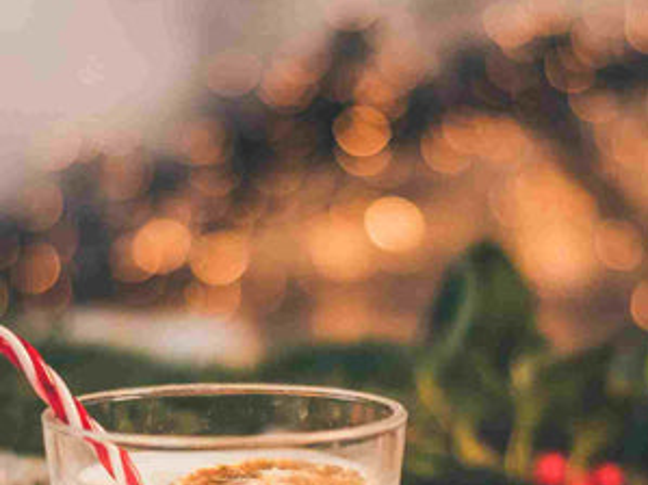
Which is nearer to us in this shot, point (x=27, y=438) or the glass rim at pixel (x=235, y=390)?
the glass rim at pixel (x=235, y=390)
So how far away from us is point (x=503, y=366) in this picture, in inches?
approx. 36 in
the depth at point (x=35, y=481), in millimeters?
approx. 783 mm
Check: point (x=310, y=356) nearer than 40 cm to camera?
no
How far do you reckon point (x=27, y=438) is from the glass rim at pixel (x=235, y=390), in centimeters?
approx. 21 cm
